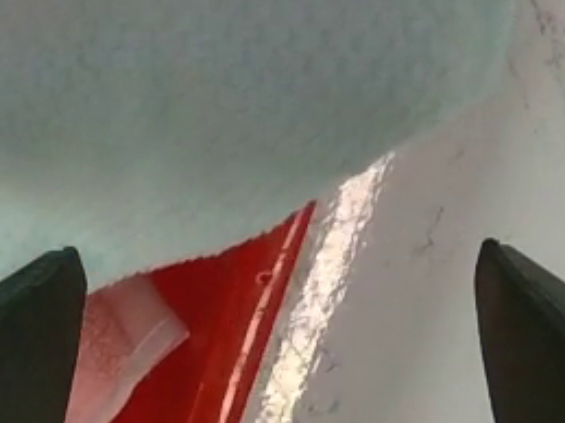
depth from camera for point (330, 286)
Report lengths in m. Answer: 0.283 m, roughly.
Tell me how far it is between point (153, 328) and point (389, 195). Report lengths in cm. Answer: It's about 9.8 cm.
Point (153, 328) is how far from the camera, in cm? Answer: It's 21.1 cm away.
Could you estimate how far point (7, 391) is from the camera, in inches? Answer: 4.3 in, roughly.
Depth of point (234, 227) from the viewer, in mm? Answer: Roughly 181 mm from the viewpoint.
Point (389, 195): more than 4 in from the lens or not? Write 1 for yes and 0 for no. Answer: 1
